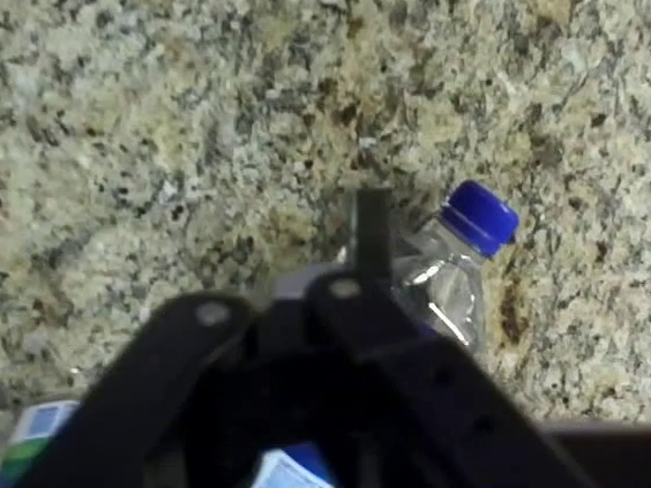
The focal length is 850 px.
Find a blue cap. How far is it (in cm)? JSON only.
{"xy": [476, 214], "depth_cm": 35.1}
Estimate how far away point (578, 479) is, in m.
0.077
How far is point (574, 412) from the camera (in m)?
0.428
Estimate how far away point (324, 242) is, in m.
0.387
